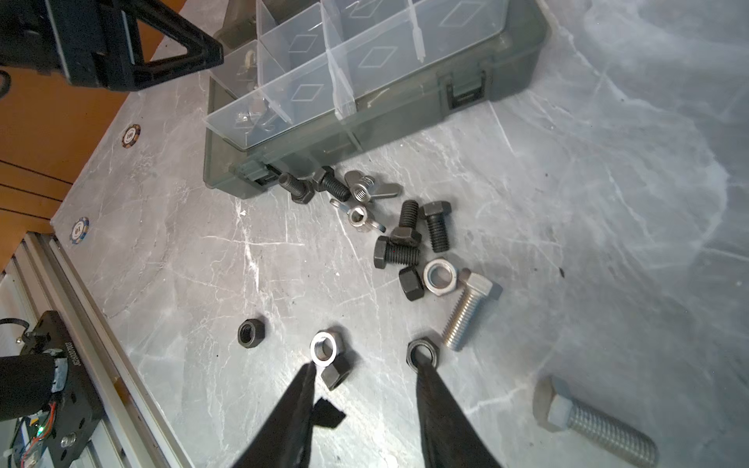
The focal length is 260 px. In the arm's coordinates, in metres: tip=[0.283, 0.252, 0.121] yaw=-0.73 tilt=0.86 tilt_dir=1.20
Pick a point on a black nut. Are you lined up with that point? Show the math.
Black nut: pixel (422, 349)
Going straight down, the gripper lands at: (415, 349)
Gap right in the picture ≈ 0.003 m
Gap up in the picture ≈ 0.000 m
Picture right, in the arm's axes = (cos(yaw), sin(yaw)) = (cos(-0.73), sin(-0.73)) = (0.745, -0.667)
Picture up, in the arm's axes = (-sin(yaw), cos(yaw)) = (0.667, 0.745)
Move = gap right × picture right + gap up × picture up = 0.003 × (0.745, -0.667) + 0.000 × (0.667, 0.745) = (0.002, -0.002) m
Target = tip + move = (0.283, 0.252) + (0.002, -0.002) = (0.285, 0.250) m
Distance to move = √(0.002² + (-0.002)²) = 0.003 m
Lined up (within 0.02 m)? 0.003 < 0.02, so yes
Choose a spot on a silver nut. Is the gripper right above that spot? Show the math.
Silver nut: pixel (323, 347)
Going straight down, the gripper lands at: (415, 349)
Gap right in the picture ≈ -0.078 m
Gap up in the picture ≈ -0.001 m
Picture right, in the arm's axes = (cos(yaw), sin(yaw)) = (cos(-0.73), sin(-0.73)) = (0.745, -0.667)
Picture up, in the arm's axes = (-sin(yaw), cos(yaw)) = (0.667, 0.745)
Move = gap right × picture right + gap up × picture up = -0.078 × (0.745, -0.667) + (-0.001) × (0.667, 0.745) = (-0.059, 0.051) m
Target = tip + move = (0.283, 0.252) + (-0.059, 0.051) = (0.224, 0.303) m
Distance to move = √((-0.059)² + 0.051²) = 0.078 m
Lined up (within 0.02 m)? 0.078 ≥ 0.02, so no
